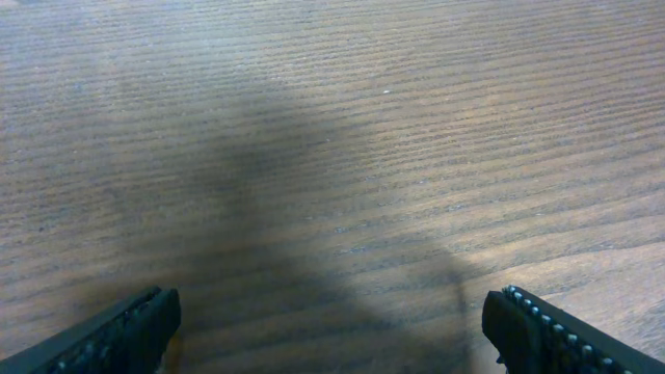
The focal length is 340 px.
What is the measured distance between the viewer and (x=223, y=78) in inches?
5.71

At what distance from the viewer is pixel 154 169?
124 mm

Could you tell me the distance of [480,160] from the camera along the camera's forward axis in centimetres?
13.9

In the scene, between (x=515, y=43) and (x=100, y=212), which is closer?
(x=100, y=212)

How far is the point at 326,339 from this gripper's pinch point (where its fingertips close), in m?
0.018

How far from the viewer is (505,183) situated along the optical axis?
136 mm

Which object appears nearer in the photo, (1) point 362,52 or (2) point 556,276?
(2) point 556,276

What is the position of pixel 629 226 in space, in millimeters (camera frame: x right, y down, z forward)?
(117, 16, 132)

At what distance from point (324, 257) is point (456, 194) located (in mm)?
57

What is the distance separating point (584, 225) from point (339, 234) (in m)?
0.097

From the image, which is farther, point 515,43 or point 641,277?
point 515,43

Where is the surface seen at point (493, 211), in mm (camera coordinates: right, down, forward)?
(61, 9, 130)

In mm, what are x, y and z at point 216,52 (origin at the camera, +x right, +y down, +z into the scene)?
(-53, -61, 151)

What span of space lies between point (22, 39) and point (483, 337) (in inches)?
8.60

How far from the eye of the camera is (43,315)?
10.1cm

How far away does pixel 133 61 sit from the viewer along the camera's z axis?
0.145m

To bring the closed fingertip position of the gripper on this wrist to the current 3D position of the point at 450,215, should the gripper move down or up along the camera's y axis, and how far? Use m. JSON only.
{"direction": "up", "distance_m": 0.023}

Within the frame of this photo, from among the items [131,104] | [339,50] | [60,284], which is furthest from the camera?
[339,50]

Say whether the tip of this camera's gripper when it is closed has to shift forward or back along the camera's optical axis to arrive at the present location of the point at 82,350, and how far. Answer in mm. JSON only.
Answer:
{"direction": "back", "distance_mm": 31}

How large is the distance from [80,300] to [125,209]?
0.031m

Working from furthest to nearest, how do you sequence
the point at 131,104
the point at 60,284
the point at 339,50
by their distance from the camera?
the point at 339,50, the point at 131,104, the point at 60,284

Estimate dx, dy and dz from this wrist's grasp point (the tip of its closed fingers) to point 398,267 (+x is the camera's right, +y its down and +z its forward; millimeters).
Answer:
(23, -6, 22)

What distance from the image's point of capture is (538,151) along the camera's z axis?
0.144 meters

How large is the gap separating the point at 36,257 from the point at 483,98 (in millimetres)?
182

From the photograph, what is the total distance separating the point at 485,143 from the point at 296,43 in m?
0.097

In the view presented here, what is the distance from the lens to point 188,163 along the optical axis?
0.127 m

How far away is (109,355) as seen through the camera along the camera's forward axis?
7.2cm
